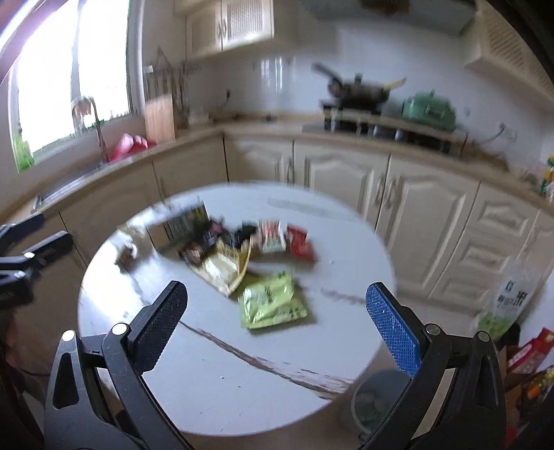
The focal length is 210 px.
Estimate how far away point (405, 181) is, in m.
0.706
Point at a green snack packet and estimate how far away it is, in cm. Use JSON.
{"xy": [268, 302], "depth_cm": 25.6}
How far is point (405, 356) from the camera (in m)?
0.061
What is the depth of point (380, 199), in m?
0.801
